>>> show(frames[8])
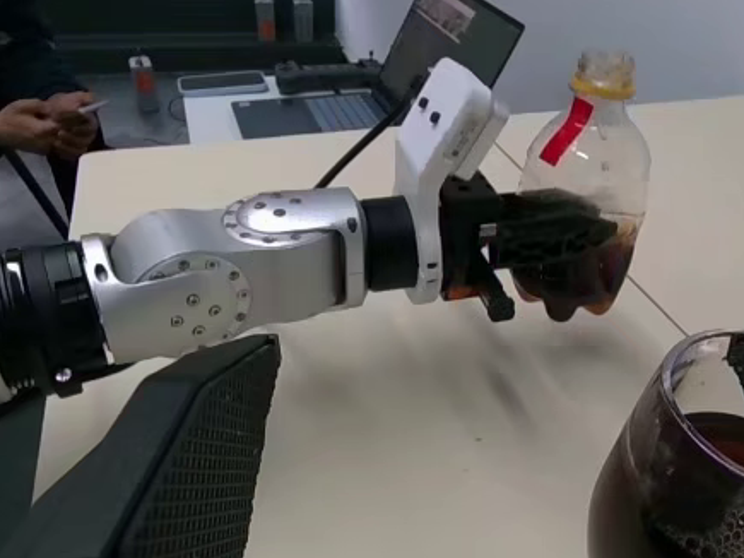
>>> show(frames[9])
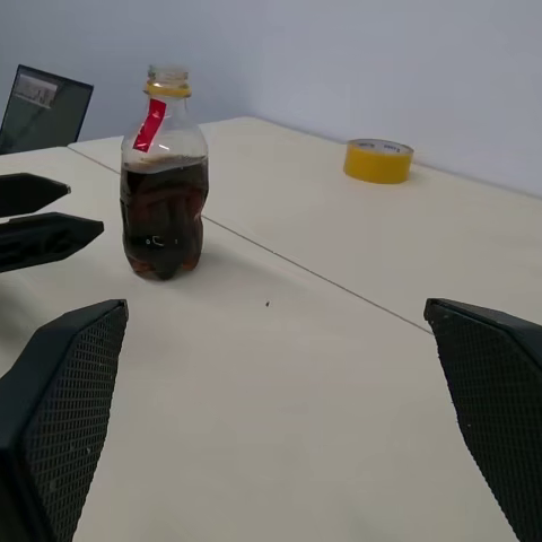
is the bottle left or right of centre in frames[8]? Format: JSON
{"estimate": "right"}
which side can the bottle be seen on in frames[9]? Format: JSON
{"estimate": "left"}
